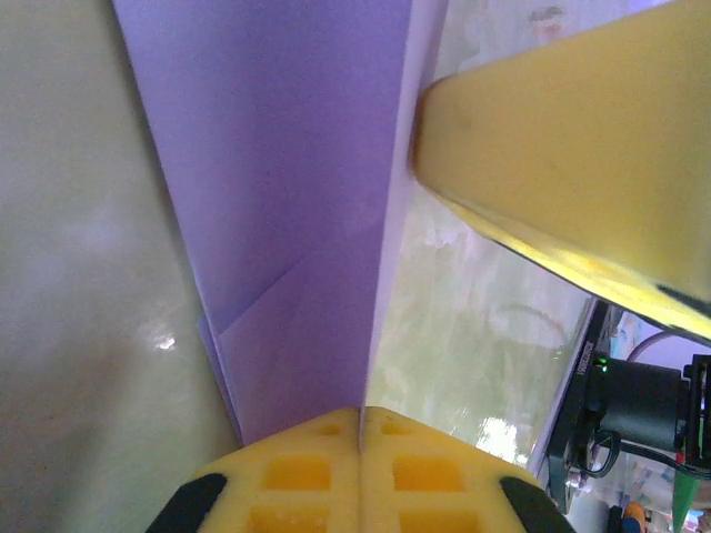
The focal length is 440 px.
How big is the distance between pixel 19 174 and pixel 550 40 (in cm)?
24.4

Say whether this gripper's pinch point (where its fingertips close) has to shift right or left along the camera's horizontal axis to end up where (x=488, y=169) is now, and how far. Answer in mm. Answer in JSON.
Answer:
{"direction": "right", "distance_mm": 17}

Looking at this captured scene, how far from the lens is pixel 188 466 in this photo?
0.232 feet

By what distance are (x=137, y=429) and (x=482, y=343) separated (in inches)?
5.49

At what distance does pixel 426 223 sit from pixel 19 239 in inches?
3.91

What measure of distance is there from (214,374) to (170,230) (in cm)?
2.5

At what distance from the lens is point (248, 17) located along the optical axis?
2.44 inches

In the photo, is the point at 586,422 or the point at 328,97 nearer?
the point at 328,97

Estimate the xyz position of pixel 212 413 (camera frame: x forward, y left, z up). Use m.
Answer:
(0.074, 0.024, -0.025)

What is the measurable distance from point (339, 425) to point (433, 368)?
0.066 meters

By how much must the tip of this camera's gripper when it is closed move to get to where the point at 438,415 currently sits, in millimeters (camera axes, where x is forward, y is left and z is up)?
(51, -27, -21)

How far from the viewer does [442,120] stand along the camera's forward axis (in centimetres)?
6.1

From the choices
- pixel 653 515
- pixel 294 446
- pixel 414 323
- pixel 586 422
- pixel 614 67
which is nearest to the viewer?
pixel 614 67

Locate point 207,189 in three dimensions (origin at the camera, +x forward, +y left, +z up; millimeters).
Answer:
(66, 23, 12)

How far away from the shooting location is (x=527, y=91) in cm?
5.5

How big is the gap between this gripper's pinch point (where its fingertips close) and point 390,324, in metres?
0.028

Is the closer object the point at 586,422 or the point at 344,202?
the point at 344,202

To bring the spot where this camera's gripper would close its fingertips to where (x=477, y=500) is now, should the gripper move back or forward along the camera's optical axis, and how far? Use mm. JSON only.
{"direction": "back", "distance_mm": 37}

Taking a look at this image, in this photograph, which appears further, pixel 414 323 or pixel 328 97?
pixel 414 323

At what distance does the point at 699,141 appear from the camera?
46 millimetres

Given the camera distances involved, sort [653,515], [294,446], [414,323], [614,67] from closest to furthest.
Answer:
[614,67]
[294,446]
[414,323]
[653,515]

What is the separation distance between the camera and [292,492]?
2.35 inches

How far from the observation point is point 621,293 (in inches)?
2.73

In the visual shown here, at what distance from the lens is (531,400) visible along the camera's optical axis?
246 millimetres

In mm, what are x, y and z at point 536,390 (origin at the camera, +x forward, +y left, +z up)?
(251, -104, -72)

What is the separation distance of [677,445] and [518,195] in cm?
35.2

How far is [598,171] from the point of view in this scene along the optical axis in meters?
0.052
